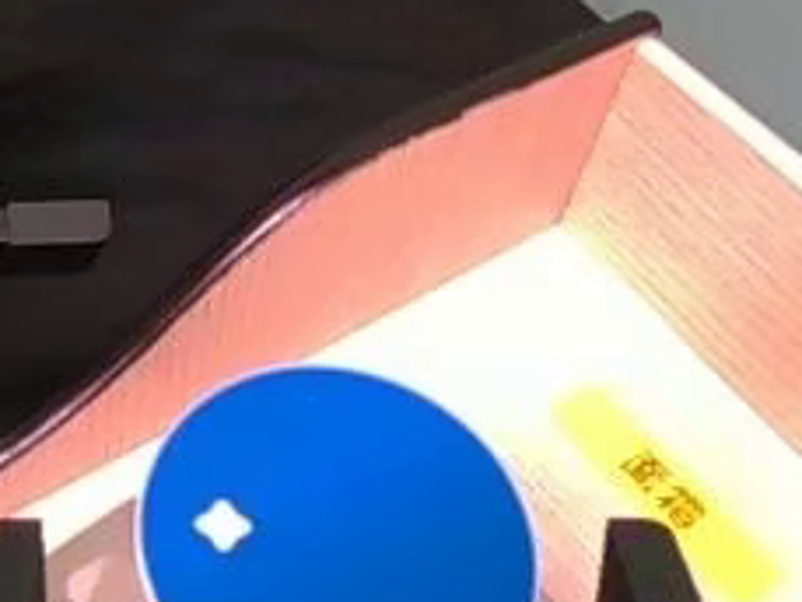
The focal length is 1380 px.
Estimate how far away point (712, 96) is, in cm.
26.0
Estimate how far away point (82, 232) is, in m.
0.240
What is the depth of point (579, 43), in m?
0.259
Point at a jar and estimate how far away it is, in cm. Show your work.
Location: (337, 551)
Edges: (138, 579), (537, 579)
Apparent size = 537 - 138 = 399 px
Real size ~ 5.1 cm
Distance = focal length * real size / apparent size = 1380 * 5.1 / 399 = 17.6 cm
